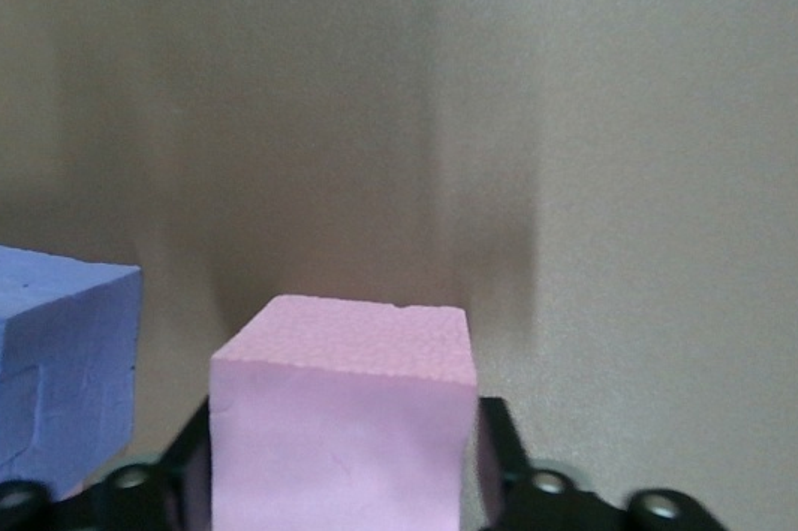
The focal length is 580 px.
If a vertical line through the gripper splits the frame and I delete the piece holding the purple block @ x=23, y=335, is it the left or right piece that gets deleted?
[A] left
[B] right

A

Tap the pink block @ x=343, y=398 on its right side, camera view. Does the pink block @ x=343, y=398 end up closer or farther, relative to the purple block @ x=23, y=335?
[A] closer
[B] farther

A

